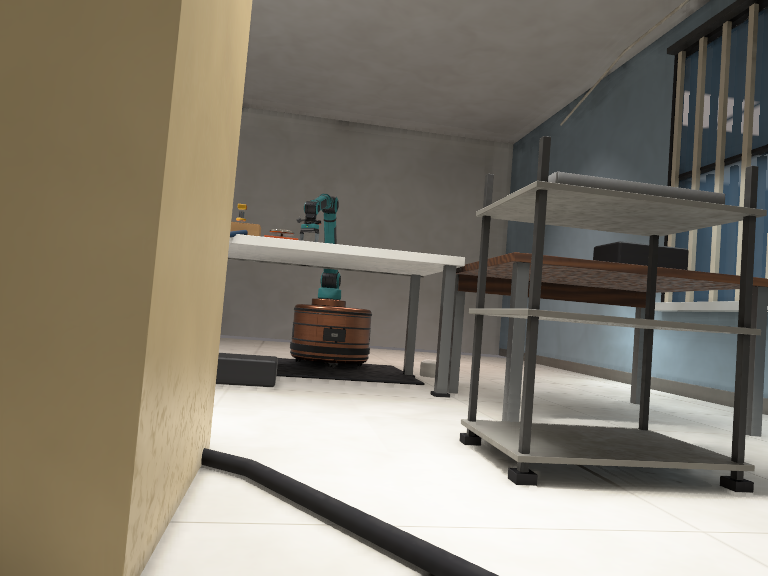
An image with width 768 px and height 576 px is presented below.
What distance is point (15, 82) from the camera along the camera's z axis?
2.407 feet

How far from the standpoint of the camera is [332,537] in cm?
104.0

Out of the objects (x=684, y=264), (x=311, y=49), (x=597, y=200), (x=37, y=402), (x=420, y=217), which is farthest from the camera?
(x=420, y=217)

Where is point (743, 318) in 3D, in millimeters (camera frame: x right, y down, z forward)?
(1052, 89, 1639)

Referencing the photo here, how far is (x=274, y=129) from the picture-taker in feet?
24.739

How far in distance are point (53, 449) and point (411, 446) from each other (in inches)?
49.60

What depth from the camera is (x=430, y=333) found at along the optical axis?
7802 mm

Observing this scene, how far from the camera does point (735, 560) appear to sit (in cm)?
108.7

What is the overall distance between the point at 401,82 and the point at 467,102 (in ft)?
2.988

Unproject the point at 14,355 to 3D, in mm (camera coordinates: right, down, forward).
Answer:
(-476, 87, 722)

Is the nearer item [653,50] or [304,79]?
[653,50]

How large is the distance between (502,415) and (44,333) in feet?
6.696

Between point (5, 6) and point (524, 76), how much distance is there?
229.62 inches

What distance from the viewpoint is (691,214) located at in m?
1.701

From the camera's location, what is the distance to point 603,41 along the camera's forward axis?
506.3 centimetres

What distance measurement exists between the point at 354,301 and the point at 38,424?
22.689 feet

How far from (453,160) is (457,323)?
16.740 ft

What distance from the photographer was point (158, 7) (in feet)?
2.518

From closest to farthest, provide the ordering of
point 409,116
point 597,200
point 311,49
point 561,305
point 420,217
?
point 597,200 < point 311,49 < point 561,305 < point 409,116 < point 420,217

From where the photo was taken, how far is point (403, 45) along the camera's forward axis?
5440 mm

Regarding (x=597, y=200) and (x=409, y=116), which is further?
(x=409, y=116)

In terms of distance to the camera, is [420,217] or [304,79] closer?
[304,79]

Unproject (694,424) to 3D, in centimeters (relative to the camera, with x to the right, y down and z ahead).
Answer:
(156.7, 68.9, 282.7)
